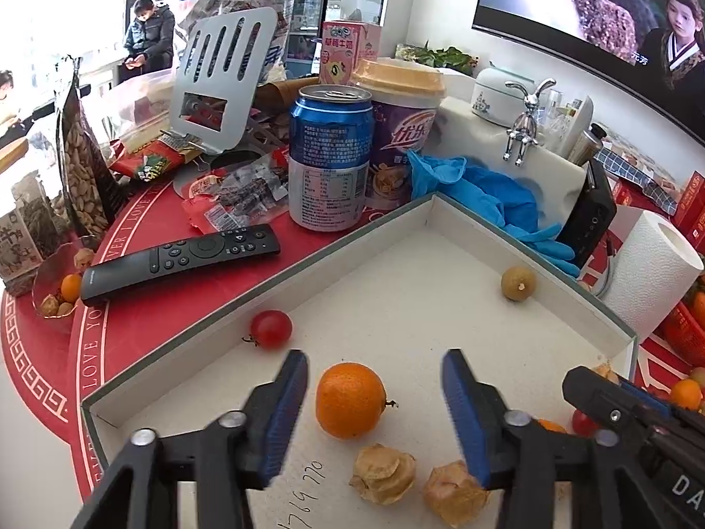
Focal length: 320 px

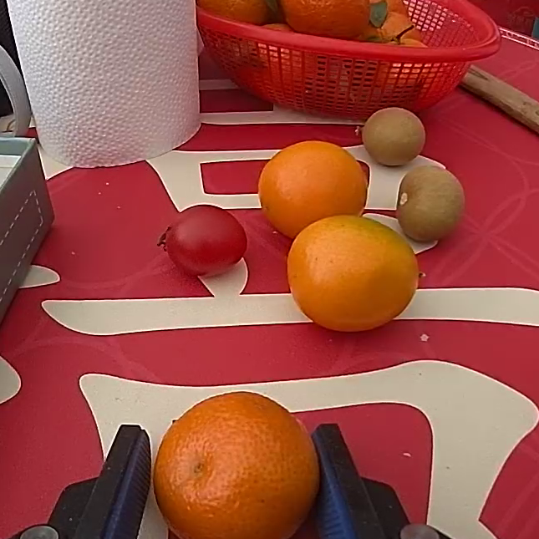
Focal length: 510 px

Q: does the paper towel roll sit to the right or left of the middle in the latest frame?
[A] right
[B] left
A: [B] left
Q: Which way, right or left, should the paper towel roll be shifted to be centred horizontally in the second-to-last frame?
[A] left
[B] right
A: [A] left
